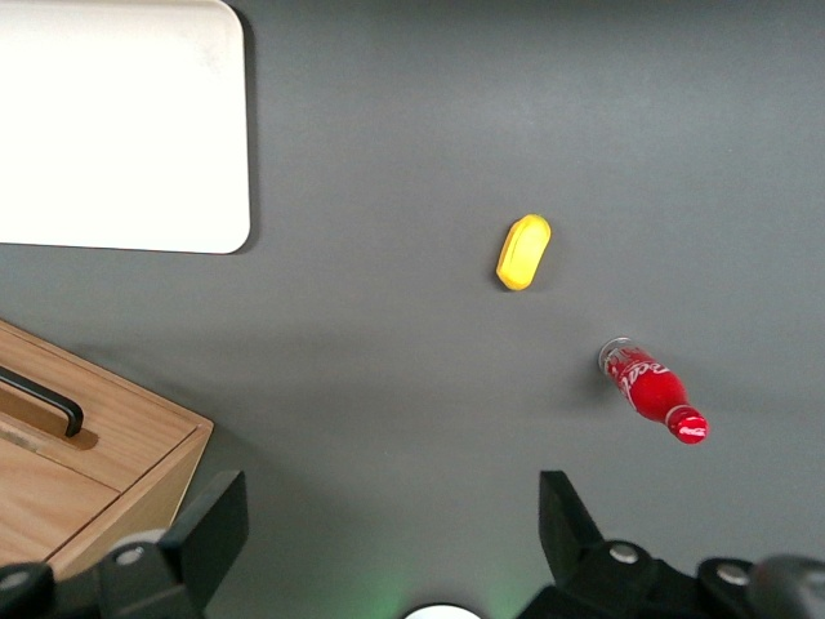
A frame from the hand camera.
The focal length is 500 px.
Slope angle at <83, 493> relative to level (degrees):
88 deg
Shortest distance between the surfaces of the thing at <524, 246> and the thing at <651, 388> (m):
0.126 metres
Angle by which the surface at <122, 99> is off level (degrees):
0 deg
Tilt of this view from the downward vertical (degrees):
13 deg
